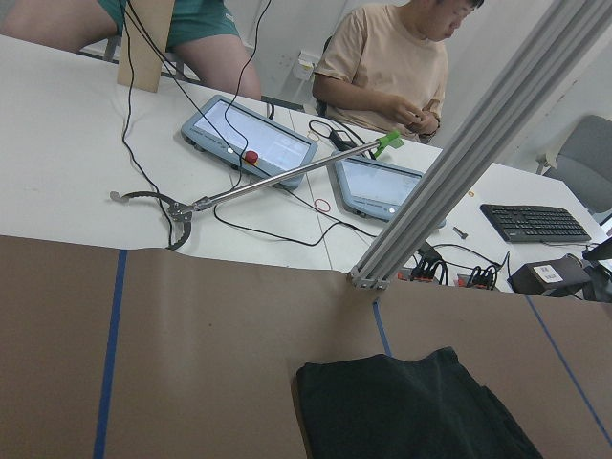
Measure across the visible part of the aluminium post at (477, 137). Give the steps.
Physical size ~ 6.2 cm
Edge pixels: (462, 125), (498, 155)
Apparent size = sqrt((498 - 462)**2 + (155 - 125)**2) = 47 px
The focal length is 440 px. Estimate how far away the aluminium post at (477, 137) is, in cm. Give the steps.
Depth = focal length * physical size / apparent size = 440 * 6.2 / 47 = 58.0 cm
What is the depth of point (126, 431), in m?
0.474
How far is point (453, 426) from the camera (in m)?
0.621
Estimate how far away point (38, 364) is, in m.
0.484
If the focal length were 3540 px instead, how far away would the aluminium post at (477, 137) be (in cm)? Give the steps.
Depth = focal length * physical size / apparent size = 3540 * 6.2 / 47 = 467.0 cm
